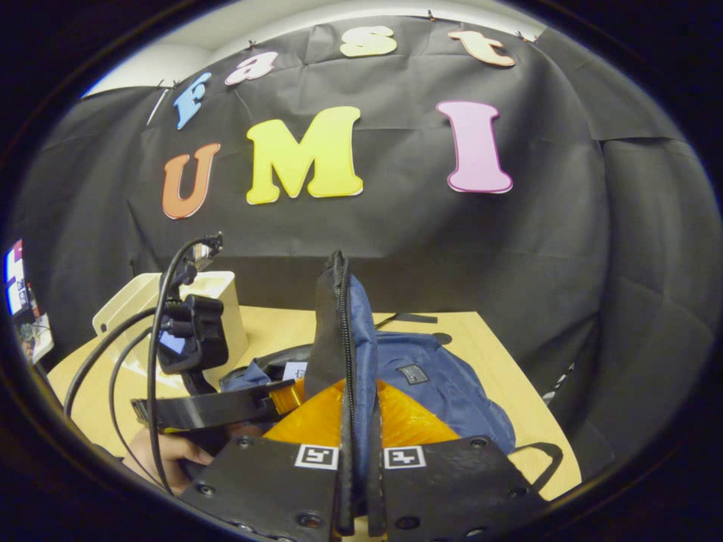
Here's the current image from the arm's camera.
1. Can you estimate how far the point at (270, 208) is from the point at (387, 391) (cm)? Digits only.
66.5
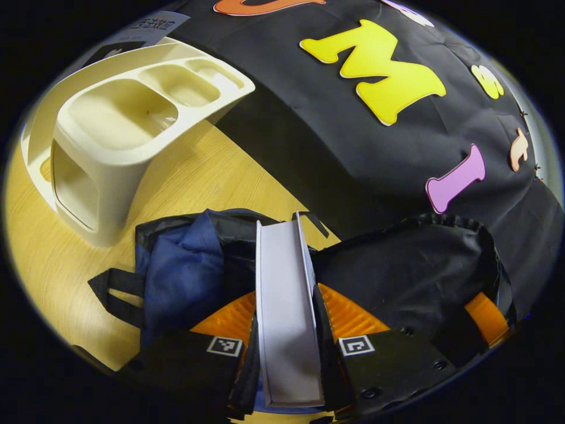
2. Can you estimate how far the point at (192, 221) is from the point at (279, 284) (cm)? Digits only.
12.7
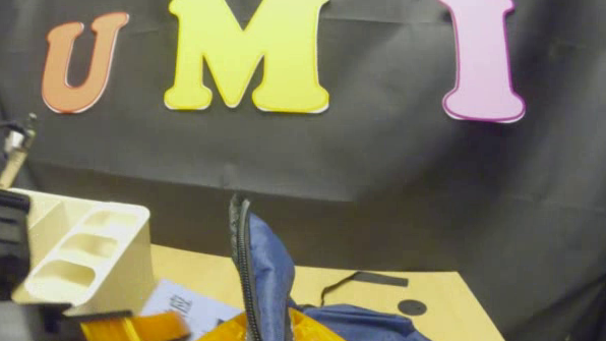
3. Can you estimate how far the point at (520, 108) is from the point at (73, 182) (cm)? Digits only.
103.0
